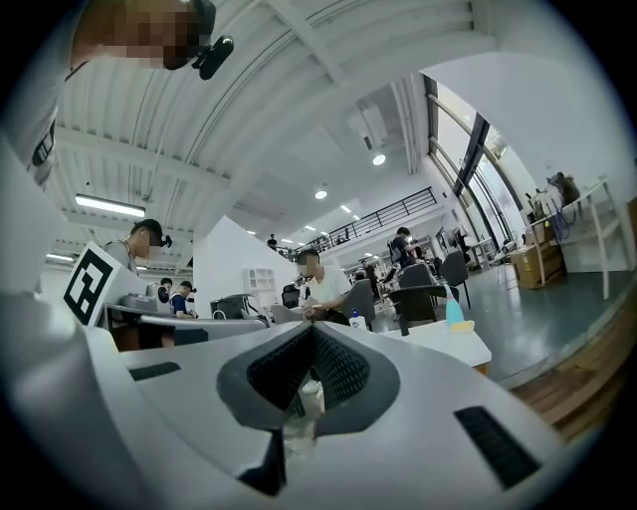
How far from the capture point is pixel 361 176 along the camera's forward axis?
628.4 centimetres

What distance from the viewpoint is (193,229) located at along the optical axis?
2.686m

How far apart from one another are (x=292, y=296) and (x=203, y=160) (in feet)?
10.189

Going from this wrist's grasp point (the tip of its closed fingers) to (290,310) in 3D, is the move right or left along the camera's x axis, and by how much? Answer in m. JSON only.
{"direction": "left", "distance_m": 0.302}

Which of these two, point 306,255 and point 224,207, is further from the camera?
point 224,207

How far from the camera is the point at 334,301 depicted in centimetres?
121.6

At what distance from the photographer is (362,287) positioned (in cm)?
124.1

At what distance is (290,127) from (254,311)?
2.960 metres

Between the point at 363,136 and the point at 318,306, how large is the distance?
16.437 ft

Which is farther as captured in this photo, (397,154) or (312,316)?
(397,154)

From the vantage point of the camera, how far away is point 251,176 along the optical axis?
1.739 meters

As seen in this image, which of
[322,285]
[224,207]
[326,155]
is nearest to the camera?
[322,285]

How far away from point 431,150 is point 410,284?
5.467 meters

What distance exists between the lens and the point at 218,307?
7.817 feet

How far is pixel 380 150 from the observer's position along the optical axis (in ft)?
16.123

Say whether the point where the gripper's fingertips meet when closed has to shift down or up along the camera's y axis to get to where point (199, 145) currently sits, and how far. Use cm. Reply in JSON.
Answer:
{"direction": "up", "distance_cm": 125.1}

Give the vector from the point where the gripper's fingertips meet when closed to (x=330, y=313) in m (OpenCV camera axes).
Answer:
(0.133, 0.493, 1.129)

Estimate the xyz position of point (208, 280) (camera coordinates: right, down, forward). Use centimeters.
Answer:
(-221.5, 62.7, 268.1)

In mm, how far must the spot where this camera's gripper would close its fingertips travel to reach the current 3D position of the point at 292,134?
1781

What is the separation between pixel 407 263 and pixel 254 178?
2.740 meters

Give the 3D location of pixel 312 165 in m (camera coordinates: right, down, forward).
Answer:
(-0.163, -3.235, 5.349)

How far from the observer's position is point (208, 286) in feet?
8.653

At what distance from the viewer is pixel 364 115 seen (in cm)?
339.5

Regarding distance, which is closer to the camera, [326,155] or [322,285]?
[322,285]

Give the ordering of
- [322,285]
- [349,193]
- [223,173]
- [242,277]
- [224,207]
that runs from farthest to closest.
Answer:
[349,193], [242,277], [224,207], [223,173], [322,285]

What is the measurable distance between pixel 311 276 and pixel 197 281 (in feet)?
8.321

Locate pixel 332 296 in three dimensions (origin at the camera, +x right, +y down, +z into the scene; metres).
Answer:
(0.146, 0.408, 1.284)
